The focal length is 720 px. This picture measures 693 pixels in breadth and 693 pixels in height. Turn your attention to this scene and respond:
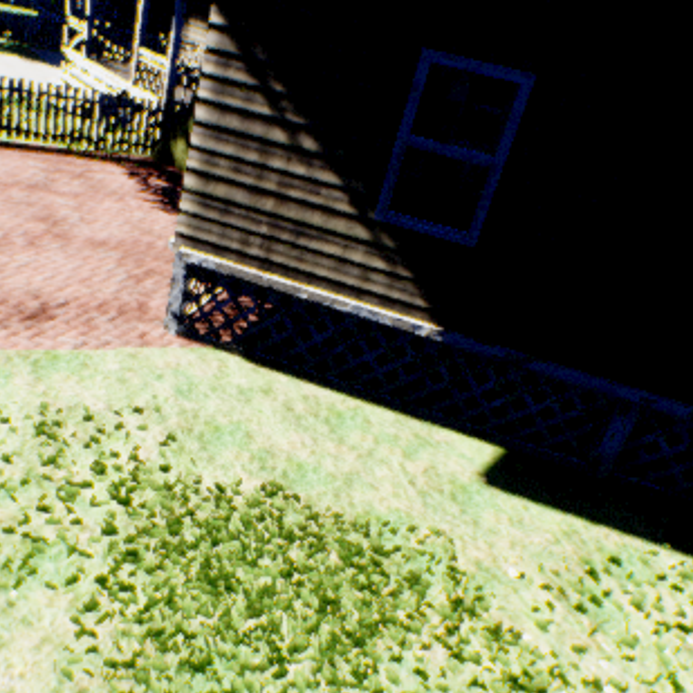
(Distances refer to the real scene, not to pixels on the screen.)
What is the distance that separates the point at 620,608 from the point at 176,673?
368 centimetres

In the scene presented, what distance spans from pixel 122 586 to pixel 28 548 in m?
0.69

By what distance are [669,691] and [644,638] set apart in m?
0.52

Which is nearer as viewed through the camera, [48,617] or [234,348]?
[48,617]

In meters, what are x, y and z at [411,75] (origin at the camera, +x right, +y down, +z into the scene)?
(0.55, -2.48, 7.00)

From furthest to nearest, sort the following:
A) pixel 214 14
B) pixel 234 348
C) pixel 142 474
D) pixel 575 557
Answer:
pixel 234 348
pixel 214 14
pixel 575 557
pixel 142 474

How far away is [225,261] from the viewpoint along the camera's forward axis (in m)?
7.92

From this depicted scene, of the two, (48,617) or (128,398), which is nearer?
(48,617)

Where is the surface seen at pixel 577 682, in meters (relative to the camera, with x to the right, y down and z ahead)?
(1.56, 2.34, 5.04)

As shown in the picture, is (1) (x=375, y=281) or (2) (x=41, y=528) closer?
(2) (x=41, y=528)

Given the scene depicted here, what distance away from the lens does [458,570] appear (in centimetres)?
572

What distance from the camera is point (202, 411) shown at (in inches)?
274

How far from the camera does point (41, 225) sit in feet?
35.2

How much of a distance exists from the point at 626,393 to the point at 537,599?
2.61 meters

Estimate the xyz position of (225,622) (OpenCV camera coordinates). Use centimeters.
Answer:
(-80, 182, 452)

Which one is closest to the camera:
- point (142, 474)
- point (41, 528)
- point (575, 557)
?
point (41, 528)

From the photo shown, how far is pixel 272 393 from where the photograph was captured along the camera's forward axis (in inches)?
304

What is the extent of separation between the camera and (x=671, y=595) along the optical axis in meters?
6.34

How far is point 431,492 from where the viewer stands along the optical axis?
6.79m

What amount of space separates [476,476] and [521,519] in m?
0.67

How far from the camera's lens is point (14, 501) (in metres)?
4.99

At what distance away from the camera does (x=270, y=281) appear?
7.80 m

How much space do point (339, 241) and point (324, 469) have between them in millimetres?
2454
